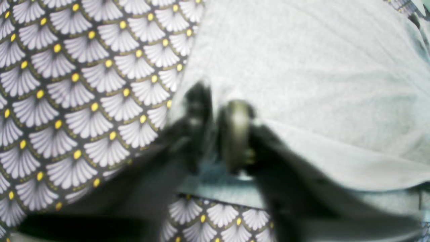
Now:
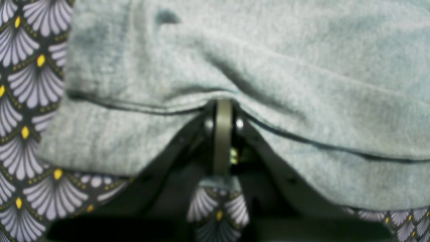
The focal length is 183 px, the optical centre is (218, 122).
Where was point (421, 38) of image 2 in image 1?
[353, 107]
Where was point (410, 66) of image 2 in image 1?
[347, 124]
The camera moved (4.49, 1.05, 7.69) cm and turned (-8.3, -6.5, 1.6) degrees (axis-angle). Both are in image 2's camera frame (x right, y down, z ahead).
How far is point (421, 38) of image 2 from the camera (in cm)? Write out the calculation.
Match in image 1: (353, 107)
Lens distortion: too large to triangulate
Depth ≈ 15.3 cm
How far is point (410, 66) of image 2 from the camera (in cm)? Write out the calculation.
Match in image 1: (347, 124)
Lens distortion: small
Corrected for the turn = (347, 124) rotated by (8.3, 6.5, -1.6) degrees = (382, 92)
Shift in x = 382 - 410 = -28 px
Pixels from centre = 382 - 218 = 164 px
Depth = (focal length * move right - pixels from centre * move ahead) / shift = (183 * 4.49 - 164 * 7.69) / (-28) = (821.67 - 1261.16) / (-28) = -439.49 / (-28) = 15.7 cm
